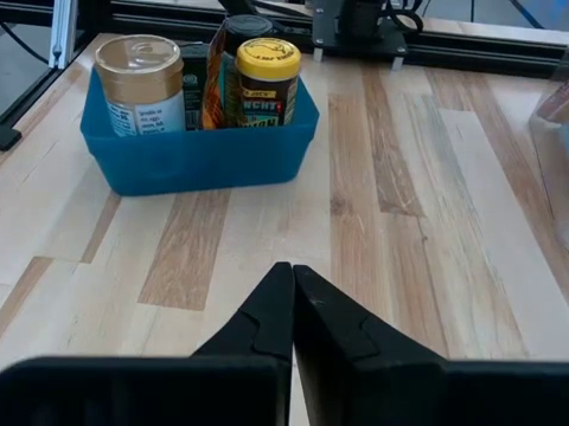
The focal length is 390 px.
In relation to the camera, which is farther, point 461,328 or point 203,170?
point 203,170

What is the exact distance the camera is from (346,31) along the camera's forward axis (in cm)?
52.2

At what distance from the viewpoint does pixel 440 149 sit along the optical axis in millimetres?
413

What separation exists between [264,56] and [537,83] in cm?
43.9

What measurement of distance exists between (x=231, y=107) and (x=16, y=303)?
213mm

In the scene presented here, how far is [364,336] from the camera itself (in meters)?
0.066

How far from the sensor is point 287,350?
0.198 feet

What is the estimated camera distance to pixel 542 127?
448 millimetres

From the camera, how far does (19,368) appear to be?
3.3cm

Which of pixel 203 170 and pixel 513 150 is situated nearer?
pixel 203 170

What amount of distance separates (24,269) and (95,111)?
0.429 ft

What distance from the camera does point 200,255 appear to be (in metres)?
0.290

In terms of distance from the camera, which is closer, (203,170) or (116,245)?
(116,245)

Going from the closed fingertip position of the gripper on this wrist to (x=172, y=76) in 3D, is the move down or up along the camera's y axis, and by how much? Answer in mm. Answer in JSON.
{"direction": "up", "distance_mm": 114}

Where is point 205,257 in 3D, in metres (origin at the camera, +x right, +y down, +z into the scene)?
(-0.060, 0.034, 0.288)

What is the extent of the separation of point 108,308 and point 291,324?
222 millimetres

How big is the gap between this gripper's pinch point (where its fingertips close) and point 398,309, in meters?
0.192

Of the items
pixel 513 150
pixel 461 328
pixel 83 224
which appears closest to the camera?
pixel 461 328

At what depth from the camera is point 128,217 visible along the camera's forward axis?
30.7 cm

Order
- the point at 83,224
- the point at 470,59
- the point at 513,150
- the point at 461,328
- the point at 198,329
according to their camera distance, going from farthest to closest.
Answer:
the point at 470,59 → the point at 513,150 → the point at 83,224 → the point at 461,328 → the point at 198,329

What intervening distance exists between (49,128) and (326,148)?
28.2 cm

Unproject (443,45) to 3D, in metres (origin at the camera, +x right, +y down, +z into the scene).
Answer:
(0.226, -0.239, 0.563)

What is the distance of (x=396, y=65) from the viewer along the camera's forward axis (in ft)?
1.710

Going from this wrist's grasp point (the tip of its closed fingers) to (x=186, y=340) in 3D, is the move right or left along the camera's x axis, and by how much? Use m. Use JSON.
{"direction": "left", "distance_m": 0.066}

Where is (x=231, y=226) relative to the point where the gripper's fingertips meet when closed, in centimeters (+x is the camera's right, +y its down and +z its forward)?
(-4.6, -0.8, 20.3)

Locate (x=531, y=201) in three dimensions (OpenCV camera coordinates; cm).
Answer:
(22.8, -1.0, 37.2)

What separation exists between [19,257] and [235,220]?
164 millimetres
